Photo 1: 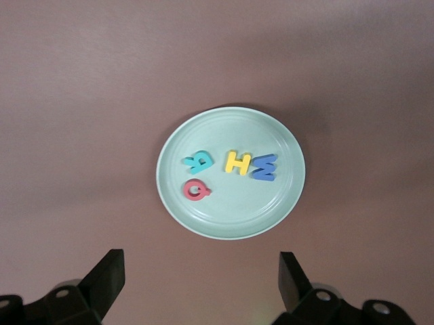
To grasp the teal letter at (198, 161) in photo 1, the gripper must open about 3 cm.
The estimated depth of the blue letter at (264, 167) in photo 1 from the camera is 37 cm.
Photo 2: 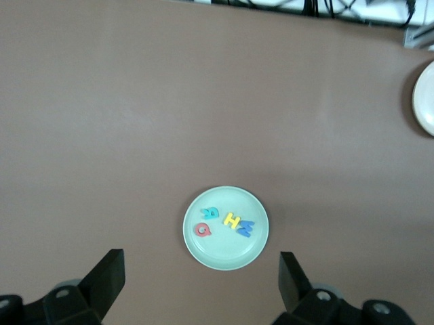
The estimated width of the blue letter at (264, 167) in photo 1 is 3 cm.
